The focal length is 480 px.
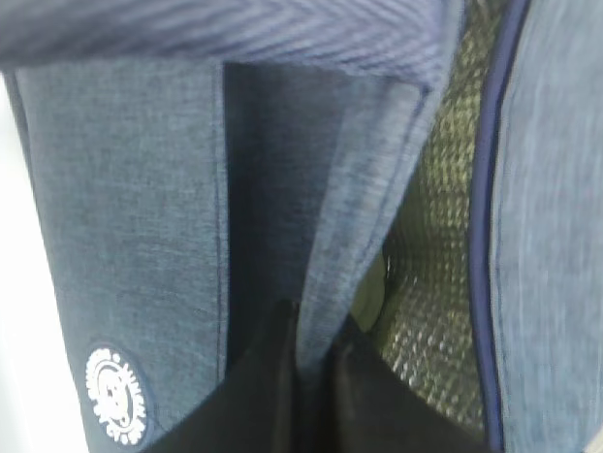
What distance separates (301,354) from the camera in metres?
0.097

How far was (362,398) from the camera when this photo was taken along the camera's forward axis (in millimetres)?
78

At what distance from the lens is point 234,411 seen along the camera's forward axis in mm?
73

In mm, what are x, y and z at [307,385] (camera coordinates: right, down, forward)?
(1, 31, 95)

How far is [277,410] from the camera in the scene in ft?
0.243

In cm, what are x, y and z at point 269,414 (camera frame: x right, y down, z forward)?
(-0.5, 2.8, 7.3)

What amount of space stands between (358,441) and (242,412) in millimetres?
18

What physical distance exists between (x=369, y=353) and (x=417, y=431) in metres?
0.024

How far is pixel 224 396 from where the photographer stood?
78 mm

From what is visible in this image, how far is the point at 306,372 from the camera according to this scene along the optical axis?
9.5 centimetres

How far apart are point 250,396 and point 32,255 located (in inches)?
5.84

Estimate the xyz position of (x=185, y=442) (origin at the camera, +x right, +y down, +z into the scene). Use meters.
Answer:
(-0.015, 0.029, 0.065)

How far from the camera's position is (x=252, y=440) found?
0.065 metres

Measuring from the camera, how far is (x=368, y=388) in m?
0.081

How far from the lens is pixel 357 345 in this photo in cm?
9.4
